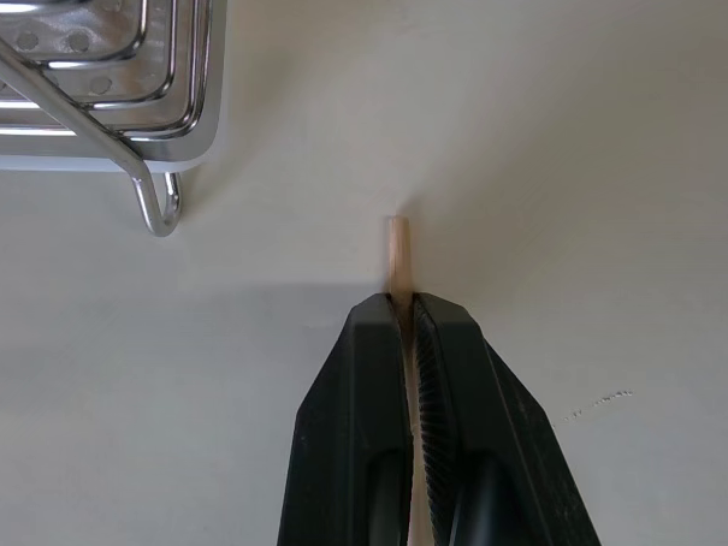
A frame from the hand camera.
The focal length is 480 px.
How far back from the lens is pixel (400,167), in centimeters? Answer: 10.8 cm
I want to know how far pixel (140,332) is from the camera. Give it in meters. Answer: 0.102 m
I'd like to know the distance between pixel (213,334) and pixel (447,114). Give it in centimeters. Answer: 7.2 cm
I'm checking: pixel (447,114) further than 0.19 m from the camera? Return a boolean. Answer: false
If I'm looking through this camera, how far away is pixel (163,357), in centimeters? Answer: 10.1 cm
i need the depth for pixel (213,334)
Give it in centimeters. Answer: 10.2 cm
